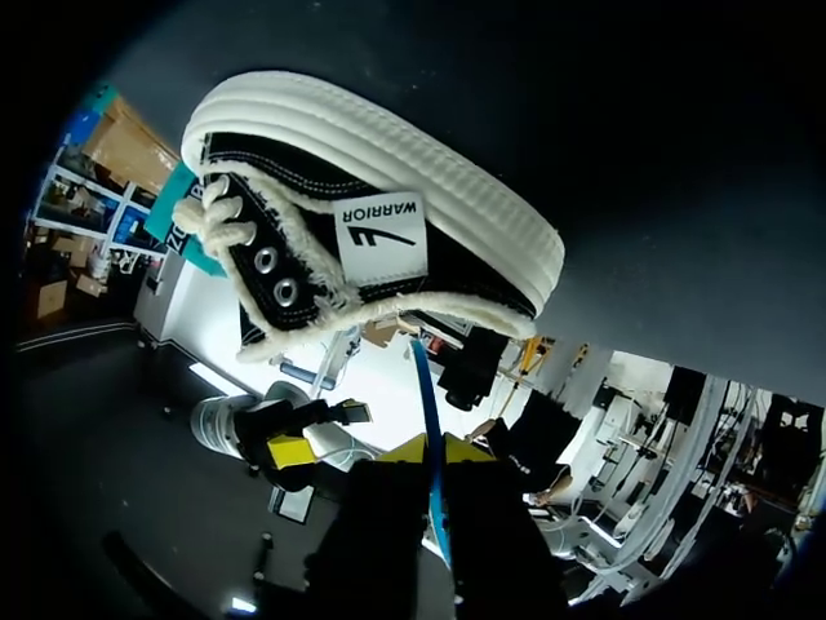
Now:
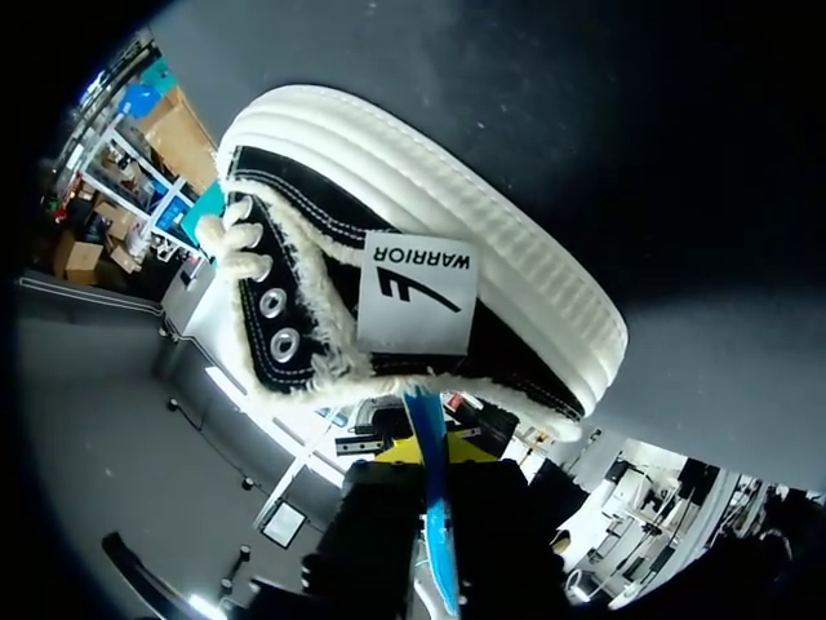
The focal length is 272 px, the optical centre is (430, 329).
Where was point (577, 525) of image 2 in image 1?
[575, 455]
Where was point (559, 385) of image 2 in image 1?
[509, 287]
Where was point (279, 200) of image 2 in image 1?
[256, 173]
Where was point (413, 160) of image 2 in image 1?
[369, 125]
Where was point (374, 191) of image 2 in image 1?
[337, 154]
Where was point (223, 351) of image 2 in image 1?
[205, 345]
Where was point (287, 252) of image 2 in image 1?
[269, 215]
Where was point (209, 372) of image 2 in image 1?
[194, 369]
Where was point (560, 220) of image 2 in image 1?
[494, 155]
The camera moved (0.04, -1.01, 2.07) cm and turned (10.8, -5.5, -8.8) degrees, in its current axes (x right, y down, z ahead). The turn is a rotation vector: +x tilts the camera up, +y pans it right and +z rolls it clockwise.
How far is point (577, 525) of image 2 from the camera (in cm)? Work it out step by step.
Match in image 1: (575, 455)
Lens distortion: too large to triangulate
Estimated depth ≈ 314.8 cm
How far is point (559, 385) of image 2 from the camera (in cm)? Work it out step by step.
Match in image 1: (509, 287)
Lens distortion: too large to triangulate
Estimated depth ≈ 9.2 cm
